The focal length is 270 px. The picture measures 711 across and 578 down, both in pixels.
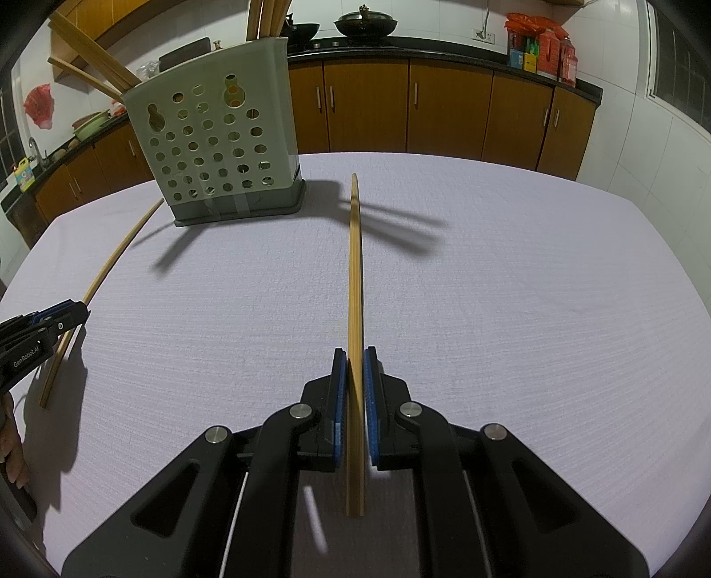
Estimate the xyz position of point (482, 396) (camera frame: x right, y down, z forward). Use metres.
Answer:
(0.063, 0.053, 0.117)

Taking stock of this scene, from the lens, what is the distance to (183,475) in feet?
0.15

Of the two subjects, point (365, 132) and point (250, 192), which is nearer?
point (250, 192)

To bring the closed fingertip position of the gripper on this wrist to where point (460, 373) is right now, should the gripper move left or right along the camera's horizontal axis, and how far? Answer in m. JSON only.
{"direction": "right", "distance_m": 0.052}

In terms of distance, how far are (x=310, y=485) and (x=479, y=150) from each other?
151.9 centimetres

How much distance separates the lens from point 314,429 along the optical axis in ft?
0.24

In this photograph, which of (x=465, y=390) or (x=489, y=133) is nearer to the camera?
(x=465, y=390)

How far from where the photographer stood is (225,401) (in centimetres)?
11.9

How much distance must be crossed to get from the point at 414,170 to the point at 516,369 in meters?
0.22

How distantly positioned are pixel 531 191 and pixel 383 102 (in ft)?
3.56

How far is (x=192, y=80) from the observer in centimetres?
12.0

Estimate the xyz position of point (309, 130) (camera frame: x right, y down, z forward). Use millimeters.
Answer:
(-218, -755, 1142)

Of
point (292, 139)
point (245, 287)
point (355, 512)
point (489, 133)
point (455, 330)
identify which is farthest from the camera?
point (489, 133)

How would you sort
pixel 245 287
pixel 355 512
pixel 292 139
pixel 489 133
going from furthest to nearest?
pixel 489 133
pixel 292 139
pixel 245 287
pixel 355 512

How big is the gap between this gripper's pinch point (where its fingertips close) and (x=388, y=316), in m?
0.04

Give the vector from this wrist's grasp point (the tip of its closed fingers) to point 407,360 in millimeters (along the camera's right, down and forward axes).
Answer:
(25, 0, 4)

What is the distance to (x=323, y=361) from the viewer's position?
0.13 m

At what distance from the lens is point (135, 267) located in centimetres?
18.9

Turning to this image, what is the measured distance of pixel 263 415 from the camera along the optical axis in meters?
0.12

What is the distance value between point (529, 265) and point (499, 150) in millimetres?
1392

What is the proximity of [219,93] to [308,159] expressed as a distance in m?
0.17

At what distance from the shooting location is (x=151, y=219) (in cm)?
23.8

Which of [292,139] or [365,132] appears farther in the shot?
[365,132]

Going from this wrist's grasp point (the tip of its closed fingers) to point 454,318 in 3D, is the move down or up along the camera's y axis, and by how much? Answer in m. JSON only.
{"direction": "up", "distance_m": 0.019}

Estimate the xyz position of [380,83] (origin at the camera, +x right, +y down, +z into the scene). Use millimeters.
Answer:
(113, -912, 968)

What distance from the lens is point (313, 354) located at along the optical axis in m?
0.14

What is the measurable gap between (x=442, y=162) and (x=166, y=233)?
0.31 metres
